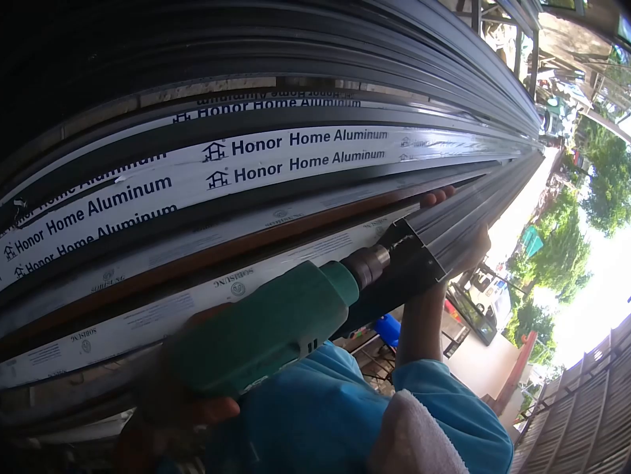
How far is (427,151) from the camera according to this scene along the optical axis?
0.328 meters

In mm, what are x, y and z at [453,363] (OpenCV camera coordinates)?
(2335, 2149, 3229)

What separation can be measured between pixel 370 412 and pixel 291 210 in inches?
9.10

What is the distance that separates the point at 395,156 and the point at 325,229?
0.438ft

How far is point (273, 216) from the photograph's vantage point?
25.8 cm

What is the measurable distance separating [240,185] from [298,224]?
78 mm

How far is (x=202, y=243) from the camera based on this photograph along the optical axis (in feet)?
0.706

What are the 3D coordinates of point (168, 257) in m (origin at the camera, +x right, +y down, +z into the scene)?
(-0.137, 0.018, 0.195)

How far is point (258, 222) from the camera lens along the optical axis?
24.9cm

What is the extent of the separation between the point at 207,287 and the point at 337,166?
7.33 inches

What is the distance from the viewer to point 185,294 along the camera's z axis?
217mm

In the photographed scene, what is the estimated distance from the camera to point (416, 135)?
29.5 cm

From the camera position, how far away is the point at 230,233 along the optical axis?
0.754 feet

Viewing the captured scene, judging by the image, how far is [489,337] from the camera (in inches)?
154.46

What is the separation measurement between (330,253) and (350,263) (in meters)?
0.082

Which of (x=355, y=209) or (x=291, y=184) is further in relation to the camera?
(x=355, y=209)

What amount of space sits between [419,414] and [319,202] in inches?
9.35

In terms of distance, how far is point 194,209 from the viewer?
0.195 m

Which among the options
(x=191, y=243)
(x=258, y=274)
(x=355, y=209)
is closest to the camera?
(x=191, y=243)

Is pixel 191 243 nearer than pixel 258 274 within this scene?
Yes

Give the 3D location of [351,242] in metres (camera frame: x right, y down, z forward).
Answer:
(0.045, 0.007, 0.298)

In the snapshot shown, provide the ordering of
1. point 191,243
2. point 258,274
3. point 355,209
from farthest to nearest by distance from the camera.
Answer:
point 355,209 → point 258,274 → point 191,243
